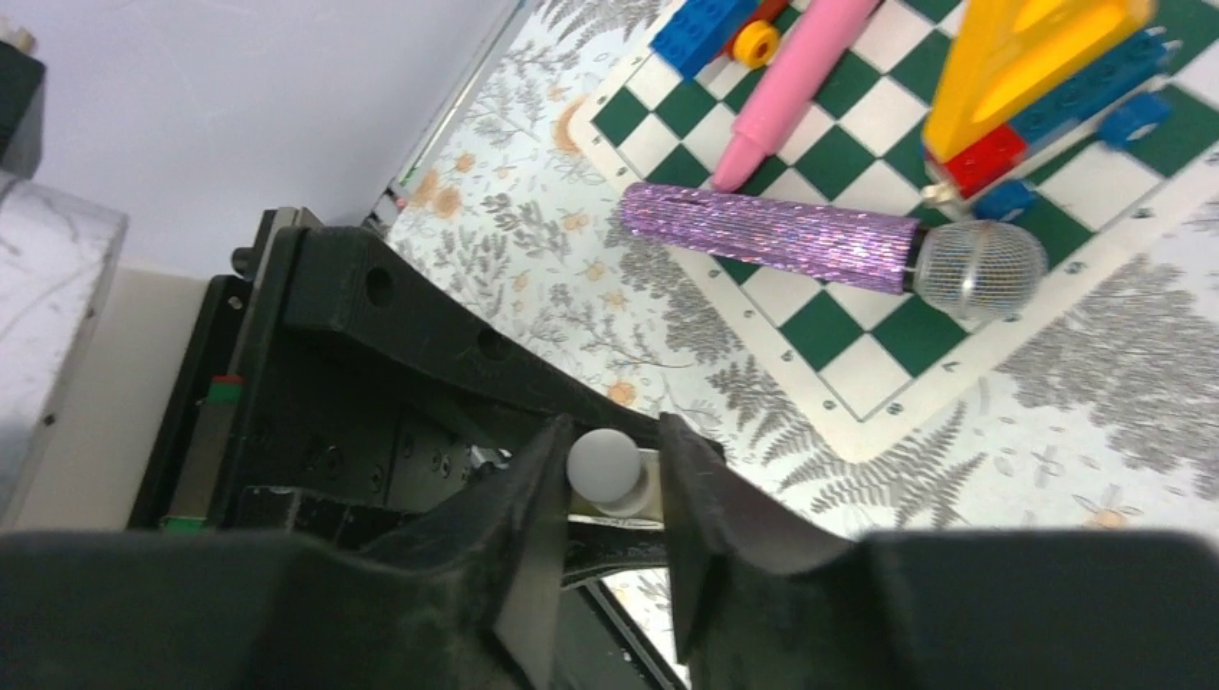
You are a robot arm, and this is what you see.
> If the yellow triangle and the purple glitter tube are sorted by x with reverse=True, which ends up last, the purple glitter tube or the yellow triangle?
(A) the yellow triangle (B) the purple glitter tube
(B) the purple glitter tube
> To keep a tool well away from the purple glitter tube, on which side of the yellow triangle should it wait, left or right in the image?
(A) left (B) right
(B) right
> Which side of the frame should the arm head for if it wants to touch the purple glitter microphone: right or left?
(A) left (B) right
(B) right
